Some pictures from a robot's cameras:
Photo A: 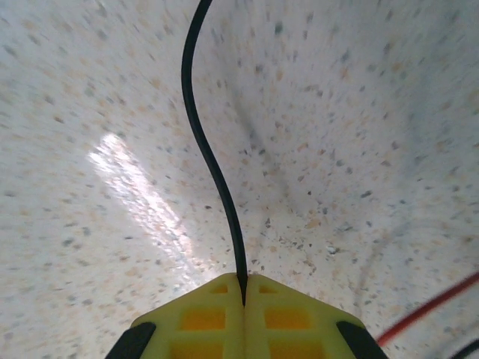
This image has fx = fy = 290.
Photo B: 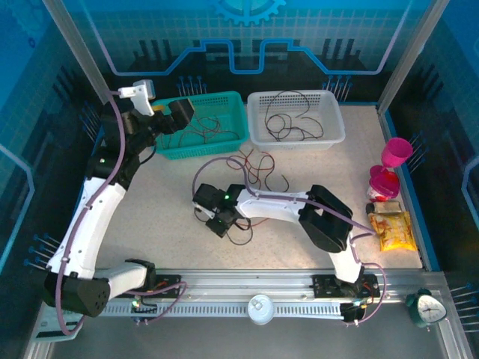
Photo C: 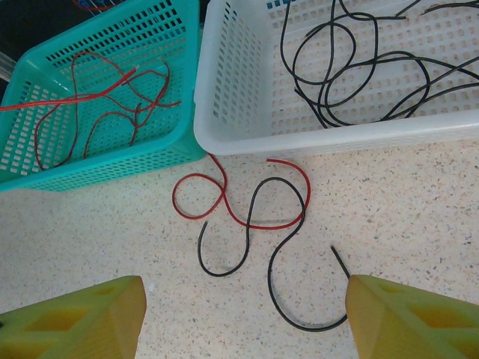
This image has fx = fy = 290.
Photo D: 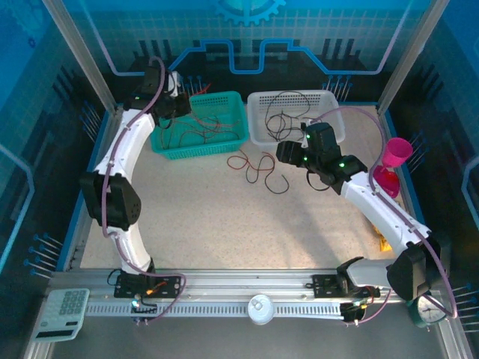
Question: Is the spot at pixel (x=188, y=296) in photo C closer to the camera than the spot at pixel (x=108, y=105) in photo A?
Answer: no

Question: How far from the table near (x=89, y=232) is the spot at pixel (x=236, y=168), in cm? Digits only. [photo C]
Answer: 24.7

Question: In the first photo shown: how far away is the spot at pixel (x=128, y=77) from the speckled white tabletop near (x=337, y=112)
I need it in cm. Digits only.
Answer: 8.2

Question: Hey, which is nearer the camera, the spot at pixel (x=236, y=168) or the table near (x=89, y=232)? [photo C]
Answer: spot at pixel (x=236, y=168)

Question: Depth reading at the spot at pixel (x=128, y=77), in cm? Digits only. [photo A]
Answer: 11.3

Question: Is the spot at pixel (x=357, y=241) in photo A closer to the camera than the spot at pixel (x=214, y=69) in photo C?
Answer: yes

